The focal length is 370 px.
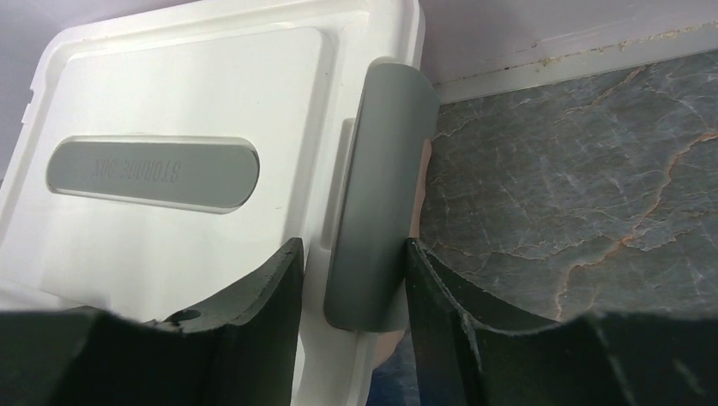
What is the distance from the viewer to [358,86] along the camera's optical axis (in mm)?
156

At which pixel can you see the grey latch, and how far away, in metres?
(375, 211), 0.138 metres

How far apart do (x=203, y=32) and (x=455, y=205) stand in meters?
0.20

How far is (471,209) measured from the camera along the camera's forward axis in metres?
0.28

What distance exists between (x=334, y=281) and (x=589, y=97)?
241mm

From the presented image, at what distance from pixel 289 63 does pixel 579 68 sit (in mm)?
222

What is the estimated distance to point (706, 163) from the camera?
228mm

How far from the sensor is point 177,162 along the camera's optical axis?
189mm

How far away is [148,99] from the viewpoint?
8.40 inches

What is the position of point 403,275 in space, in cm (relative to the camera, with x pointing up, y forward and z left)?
(-2.8, 14.1, -1.7)

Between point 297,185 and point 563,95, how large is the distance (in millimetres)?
222

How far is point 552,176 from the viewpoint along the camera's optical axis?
261 millimetres

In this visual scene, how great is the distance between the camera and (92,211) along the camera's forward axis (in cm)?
20.9

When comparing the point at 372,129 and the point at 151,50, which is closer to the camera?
the point at 372,129

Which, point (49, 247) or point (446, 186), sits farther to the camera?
point (446, 186)

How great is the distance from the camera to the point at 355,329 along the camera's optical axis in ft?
0.42

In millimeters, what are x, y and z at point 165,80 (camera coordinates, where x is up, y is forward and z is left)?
(70, 212, 112)

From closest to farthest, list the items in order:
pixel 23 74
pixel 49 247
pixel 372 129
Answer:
1. pixel 372 129
2. pixel 49 247
3. pixel 23 74

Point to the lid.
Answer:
(186, 108)
